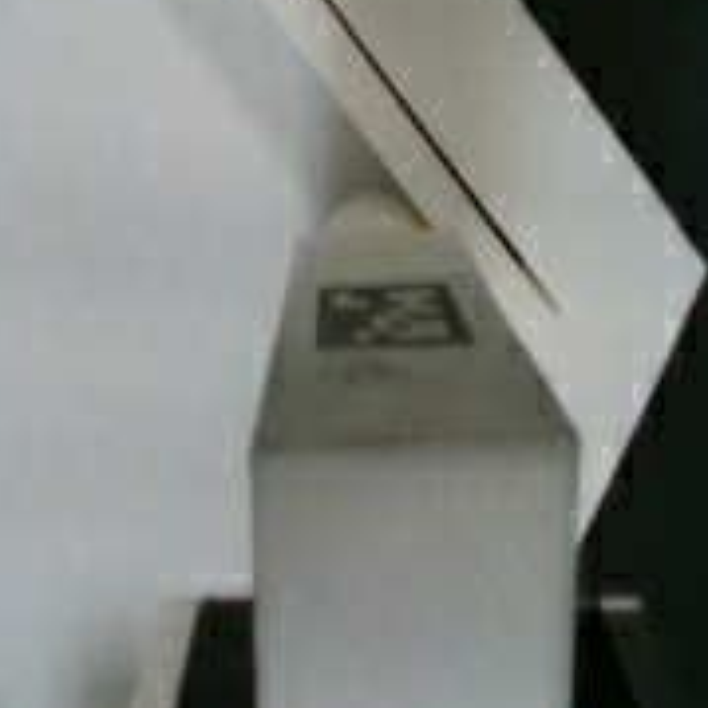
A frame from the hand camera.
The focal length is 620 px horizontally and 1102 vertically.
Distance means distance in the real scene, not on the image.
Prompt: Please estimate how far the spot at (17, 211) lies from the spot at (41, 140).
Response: approximately 11 millimetres

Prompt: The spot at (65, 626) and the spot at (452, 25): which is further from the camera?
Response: the spot at (65, 626)

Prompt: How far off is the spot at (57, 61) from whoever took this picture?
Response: approximately 140 millimetres

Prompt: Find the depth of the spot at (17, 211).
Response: approximately 145 millimetres

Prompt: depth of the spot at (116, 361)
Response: approximately 151 millimetres

